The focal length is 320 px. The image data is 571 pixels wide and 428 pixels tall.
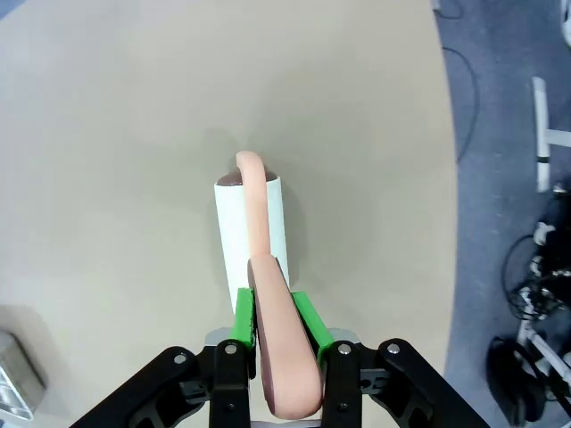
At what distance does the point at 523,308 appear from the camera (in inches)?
47.50

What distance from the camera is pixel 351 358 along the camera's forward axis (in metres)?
0.104

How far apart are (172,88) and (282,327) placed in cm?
18.8

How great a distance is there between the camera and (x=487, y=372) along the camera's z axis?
130.4 cm

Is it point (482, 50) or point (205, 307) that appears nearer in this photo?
point (205, 307)

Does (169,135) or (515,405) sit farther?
(515,405)

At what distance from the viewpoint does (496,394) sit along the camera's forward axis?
3.861 feet

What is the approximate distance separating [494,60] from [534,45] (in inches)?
10.32

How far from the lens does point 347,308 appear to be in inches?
10.55

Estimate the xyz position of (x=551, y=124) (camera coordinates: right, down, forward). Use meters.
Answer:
(1.113, -0.403, 0.989)

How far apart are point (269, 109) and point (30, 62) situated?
0.774 feet

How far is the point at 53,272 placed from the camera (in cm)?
26.4

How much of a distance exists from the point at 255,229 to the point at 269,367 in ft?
0.292

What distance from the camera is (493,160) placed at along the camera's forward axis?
1.044m

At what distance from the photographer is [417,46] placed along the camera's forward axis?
0.675ft

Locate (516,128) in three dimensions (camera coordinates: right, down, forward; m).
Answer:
(0.891, -0.356, 1.003)

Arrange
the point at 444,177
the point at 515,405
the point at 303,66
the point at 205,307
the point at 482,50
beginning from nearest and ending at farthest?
the point at 303,66 < the point at 444,177 < the point at 205,307 < the point at 482,50 < the point at 515,405

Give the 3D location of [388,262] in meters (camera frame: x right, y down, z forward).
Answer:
(0.083, 0.035, 0.256)

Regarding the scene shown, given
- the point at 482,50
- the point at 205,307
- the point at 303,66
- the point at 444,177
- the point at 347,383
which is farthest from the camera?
the point at 482,50

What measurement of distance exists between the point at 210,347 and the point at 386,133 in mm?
189

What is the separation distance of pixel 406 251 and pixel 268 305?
0.156m

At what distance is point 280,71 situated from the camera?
21.4cm
